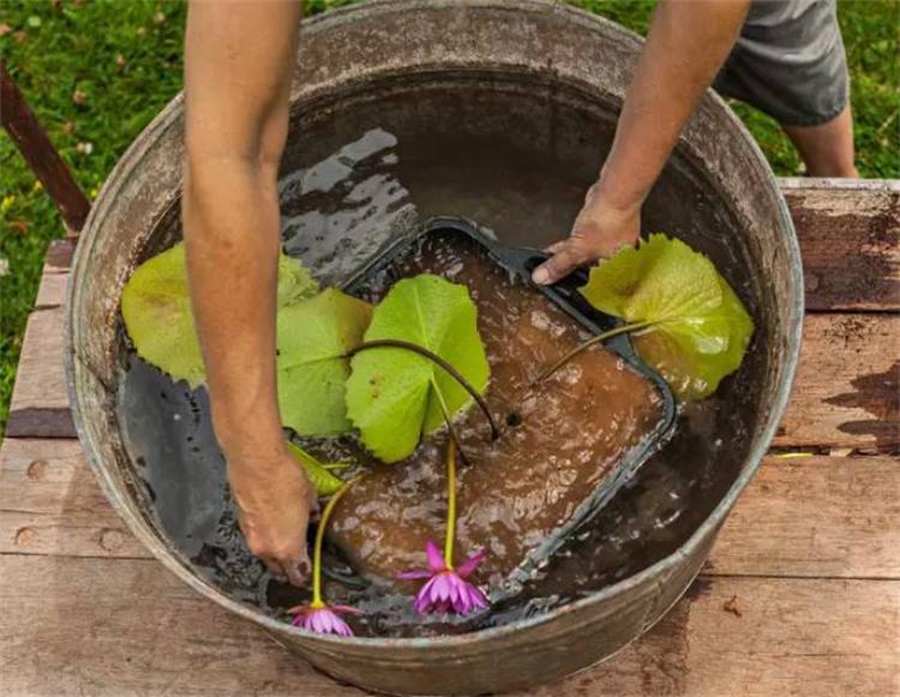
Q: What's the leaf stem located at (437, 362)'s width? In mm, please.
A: 7 mm or so.
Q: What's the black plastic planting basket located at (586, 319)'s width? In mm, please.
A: 287 mm or so.
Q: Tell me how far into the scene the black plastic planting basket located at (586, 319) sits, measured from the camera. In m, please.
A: About 1.551 m from the camera.
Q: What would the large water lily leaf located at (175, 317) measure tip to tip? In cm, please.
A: Roughly 16.8 cm at its longest.
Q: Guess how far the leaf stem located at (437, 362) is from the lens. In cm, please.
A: Roughly 144.0 cm.
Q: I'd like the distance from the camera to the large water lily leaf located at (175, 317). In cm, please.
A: Roughly 151.6 cm from the viewpoint.
